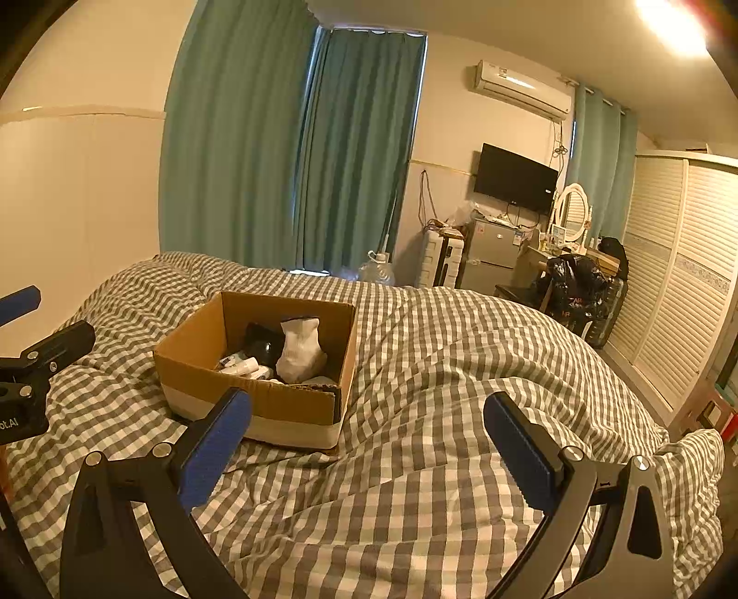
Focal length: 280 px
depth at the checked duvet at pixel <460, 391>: 29.6 centimeters
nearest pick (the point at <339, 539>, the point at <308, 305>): the point at <339, 539>
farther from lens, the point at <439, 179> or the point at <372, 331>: the point at <439, 179>
